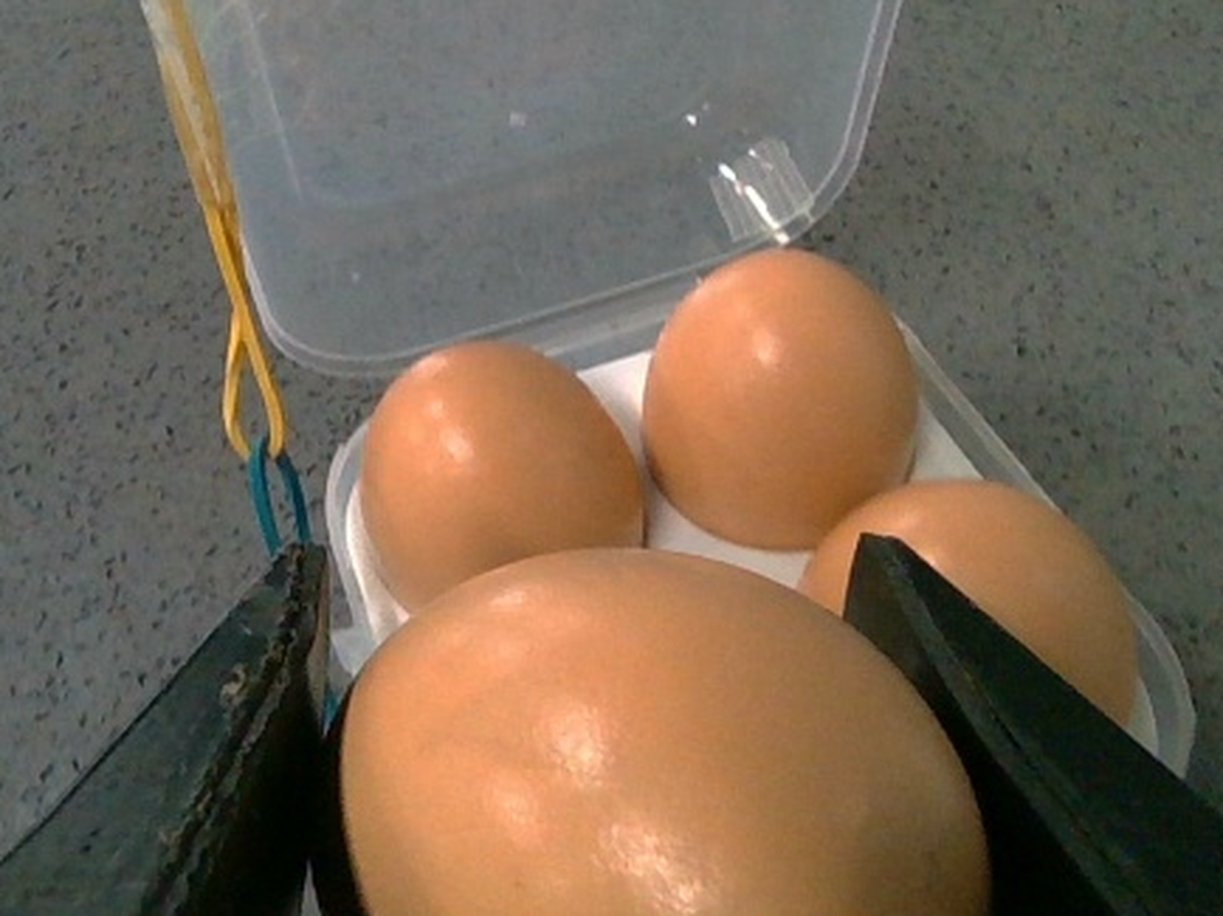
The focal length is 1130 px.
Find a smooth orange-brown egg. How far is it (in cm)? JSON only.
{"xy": [779, 381], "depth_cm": 16.0}
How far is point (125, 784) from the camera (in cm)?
6.8
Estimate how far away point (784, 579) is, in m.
0.16
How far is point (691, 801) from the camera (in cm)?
6.7
